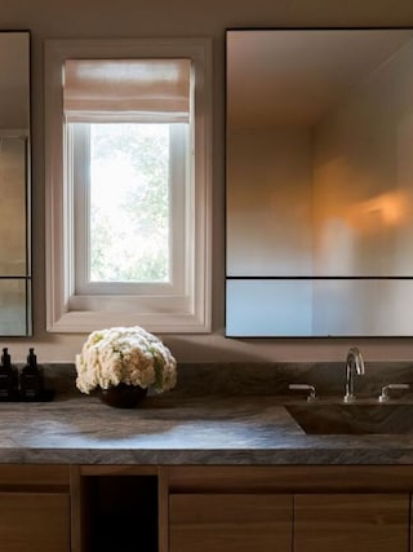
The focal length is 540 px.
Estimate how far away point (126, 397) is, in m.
1.723
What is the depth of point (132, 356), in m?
1.715
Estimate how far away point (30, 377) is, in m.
1.850
